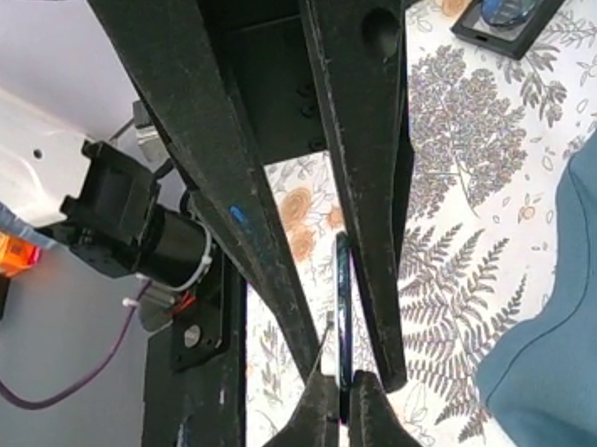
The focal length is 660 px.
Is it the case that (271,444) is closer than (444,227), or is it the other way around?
(271,444)

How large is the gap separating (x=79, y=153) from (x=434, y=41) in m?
0.274

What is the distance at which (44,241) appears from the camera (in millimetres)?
888

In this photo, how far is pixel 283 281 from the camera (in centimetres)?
14.6

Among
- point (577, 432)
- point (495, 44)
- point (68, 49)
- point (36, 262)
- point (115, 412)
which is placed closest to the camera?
point (577, 432)

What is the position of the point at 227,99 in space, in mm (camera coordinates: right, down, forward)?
(-14, -25, 140)

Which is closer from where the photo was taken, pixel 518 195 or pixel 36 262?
pixel 518 195

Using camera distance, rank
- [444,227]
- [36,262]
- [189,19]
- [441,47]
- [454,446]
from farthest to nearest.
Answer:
[36,262], [441,47], [444,227], [454,446], [189,19]

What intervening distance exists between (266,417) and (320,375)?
33.5 centimetres

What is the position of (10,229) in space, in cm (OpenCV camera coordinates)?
(-35.7, 1.0, 85.7)

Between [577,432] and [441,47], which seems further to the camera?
[441,47]

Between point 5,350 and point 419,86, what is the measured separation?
0.663 meters

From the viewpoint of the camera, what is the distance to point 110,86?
84.2 cm

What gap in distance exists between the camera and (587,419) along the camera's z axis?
0.850 ft

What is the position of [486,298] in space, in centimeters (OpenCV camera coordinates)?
(10.8, 4.3, 36.8)

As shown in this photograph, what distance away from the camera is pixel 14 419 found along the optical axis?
769mm

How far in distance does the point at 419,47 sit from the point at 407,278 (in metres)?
0.196

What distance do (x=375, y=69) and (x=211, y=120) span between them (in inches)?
1.39

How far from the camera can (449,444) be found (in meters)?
0.342

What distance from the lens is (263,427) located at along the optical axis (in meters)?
0.454

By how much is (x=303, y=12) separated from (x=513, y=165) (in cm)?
28.7

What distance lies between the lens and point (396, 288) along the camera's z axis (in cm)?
14.7

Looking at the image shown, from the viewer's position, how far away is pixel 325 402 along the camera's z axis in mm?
117
